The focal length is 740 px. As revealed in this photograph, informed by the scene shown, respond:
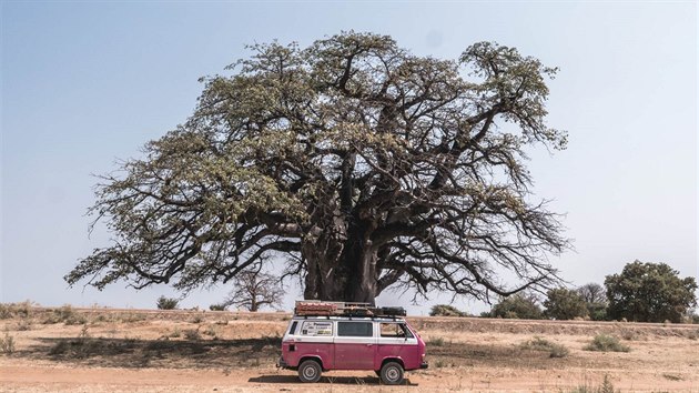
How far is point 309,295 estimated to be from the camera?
27.2m

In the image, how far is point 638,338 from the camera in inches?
1444

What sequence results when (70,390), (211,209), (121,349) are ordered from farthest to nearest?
1. (121,349)
2. (211,209)
3. (70,390)

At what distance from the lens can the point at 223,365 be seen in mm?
22625

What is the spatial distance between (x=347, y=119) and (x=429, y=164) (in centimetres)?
325

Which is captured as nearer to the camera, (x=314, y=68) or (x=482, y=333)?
(x=314, y=68)

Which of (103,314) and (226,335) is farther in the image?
(103,314)

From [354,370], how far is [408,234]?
8.54 meters

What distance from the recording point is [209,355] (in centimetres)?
2483

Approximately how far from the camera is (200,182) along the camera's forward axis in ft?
72.8

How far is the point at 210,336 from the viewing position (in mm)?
32219

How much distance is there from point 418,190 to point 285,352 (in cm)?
864

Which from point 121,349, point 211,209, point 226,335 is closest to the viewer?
point 211,209

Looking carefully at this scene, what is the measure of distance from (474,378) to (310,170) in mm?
8965

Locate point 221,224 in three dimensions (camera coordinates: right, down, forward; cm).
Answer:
(-372, 82, 2150)

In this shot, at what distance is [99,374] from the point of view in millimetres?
20234

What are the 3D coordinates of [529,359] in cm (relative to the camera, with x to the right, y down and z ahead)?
(635, 572, 2606)

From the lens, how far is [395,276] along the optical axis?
30078 mm

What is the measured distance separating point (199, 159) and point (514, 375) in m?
11.7

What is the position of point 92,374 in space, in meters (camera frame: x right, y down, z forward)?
(-7.02, 4.87, 20.23)

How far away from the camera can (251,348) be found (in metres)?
26.7

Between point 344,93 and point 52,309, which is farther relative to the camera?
point 52,309

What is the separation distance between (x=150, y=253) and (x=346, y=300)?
24.1 ft
